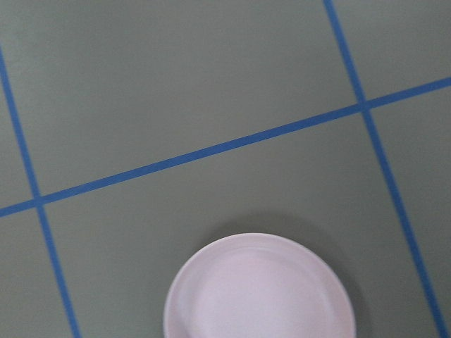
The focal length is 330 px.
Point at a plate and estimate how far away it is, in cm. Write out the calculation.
Position in the image: (249, 285)
Edges: (171, 285), (342, 285)
Size in the image = 342 − 171 = 171 px
Physical size ≈ 18.6 cm
Distance = focal length × physical size ÷ size in the image = 330 × 18.6 ÷ 171 = 35.9 cm
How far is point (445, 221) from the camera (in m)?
0.367
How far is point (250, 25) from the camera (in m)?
0.392
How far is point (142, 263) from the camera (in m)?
0.394
